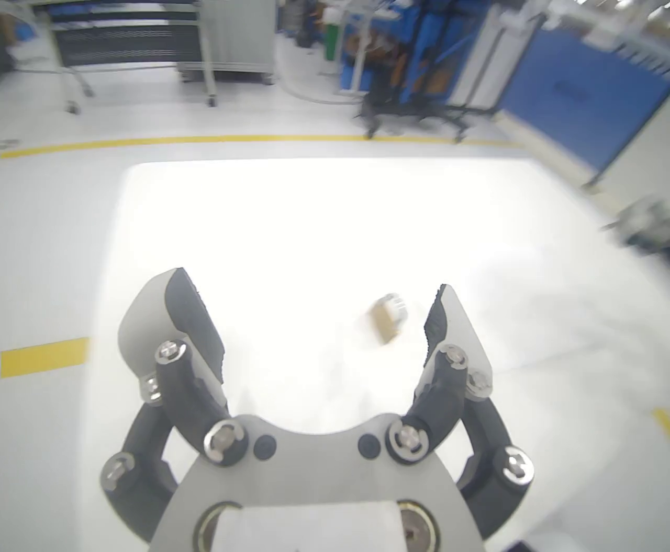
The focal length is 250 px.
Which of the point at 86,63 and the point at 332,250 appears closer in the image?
the point at 332,250

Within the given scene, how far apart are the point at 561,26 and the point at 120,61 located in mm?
3773

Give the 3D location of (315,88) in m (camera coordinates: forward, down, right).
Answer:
(2.688, -2.076, -0.105)

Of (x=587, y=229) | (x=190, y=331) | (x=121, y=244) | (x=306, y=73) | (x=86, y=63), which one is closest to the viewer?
(x=190, y=331)

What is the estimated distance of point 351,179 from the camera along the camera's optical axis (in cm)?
47.2

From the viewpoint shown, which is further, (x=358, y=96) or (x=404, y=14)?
(x=358, y=96)

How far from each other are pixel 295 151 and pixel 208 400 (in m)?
1.99

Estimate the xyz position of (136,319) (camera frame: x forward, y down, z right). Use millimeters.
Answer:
(88, 16, -68)

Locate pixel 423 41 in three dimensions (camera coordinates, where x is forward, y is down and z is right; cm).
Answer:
(207.9, -208.5, 87.5)

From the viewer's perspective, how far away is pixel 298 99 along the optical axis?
2425 millimetres

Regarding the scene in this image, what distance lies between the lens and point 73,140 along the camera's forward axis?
1.48 m

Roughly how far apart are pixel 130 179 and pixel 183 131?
175.6 cm

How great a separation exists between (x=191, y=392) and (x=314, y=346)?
0.695 ft

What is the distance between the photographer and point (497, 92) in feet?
8.80

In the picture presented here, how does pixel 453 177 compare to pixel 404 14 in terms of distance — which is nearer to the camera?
pixel 453 177

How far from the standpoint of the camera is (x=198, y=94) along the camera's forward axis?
2.15 metres

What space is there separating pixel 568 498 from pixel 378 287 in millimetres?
299

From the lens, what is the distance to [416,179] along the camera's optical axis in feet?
1.67

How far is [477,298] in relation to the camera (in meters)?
0.35

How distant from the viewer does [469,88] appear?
2553mm

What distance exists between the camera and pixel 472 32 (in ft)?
7.02

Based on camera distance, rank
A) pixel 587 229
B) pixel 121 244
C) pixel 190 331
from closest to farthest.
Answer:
pixel 190 331 → pixel 121 244 → pixel 587 229

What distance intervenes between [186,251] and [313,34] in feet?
16.23
